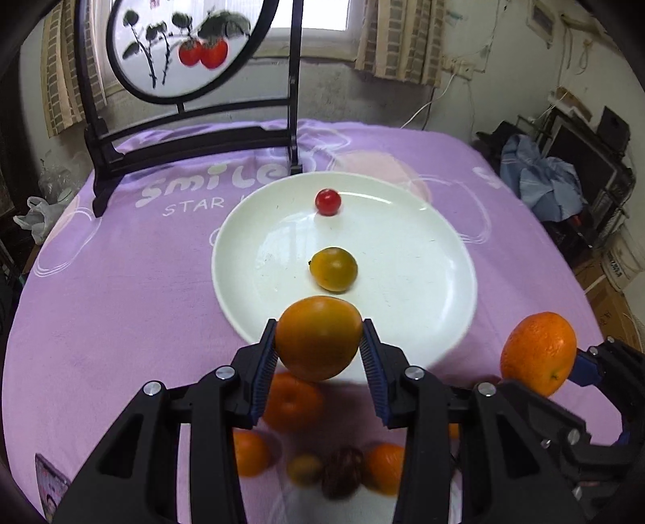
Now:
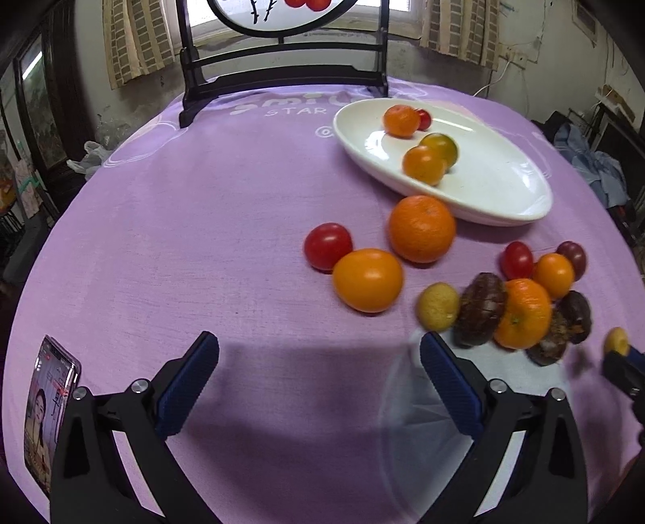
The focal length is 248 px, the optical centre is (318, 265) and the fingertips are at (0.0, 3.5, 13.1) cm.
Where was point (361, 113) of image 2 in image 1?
[256, 210]
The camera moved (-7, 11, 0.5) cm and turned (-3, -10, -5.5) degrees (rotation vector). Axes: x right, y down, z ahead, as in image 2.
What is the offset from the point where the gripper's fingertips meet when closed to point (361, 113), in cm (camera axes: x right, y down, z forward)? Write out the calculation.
In image 1: (256, 210)
Lens distortion: too large to triangulate
Depth ≈ 26.1 cm
Right of the camera ≈ 5.3 cm
Down from the camera ≈ -18.8 cm
Offset = (right, down, depth) - fingertips = (5.3, -18.8, 26.1) - (0.0, 3.5, 13.1) = (5.3, -22.3, 13.0) cm
Would closing now pinch that exact spot? no
